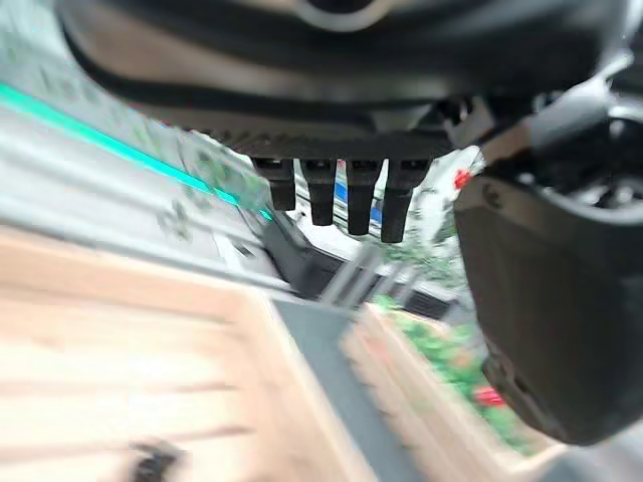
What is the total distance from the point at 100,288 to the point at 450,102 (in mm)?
441

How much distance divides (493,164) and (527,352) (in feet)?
0.15

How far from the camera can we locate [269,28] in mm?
41

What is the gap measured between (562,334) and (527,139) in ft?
0.14

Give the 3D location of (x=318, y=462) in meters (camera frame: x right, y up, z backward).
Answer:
(-0.016, -0.215, -0.310)

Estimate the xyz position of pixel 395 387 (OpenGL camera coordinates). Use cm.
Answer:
(11.7, -26.2, -58.6)

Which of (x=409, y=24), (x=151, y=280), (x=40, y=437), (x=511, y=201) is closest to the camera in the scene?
(x=409, y=24)

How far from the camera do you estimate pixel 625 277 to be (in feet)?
0.17

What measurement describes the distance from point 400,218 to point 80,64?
0.424 feet

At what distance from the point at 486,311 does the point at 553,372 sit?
0.75 inches

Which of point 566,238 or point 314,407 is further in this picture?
point 314,407

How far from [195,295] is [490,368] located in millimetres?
419

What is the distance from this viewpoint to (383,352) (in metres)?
0.63

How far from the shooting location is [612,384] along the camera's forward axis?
0.06m

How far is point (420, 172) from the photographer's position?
10.5cm

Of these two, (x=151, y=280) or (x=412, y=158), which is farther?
(x=151, y=280)

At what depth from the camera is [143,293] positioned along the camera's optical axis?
39.5 centimetres

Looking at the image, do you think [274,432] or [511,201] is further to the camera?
[274,432]

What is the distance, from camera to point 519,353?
7.7cm

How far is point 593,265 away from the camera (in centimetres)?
5.4

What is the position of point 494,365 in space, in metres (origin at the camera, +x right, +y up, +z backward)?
(0.048, -0.034, -0.091)

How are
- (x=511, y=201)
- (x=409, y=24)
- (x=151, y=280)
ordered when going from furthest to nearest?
(x=151, y=280), (x=511, y=201), (x=409, y=24)

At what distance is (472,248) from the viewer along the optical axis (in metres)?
0.08
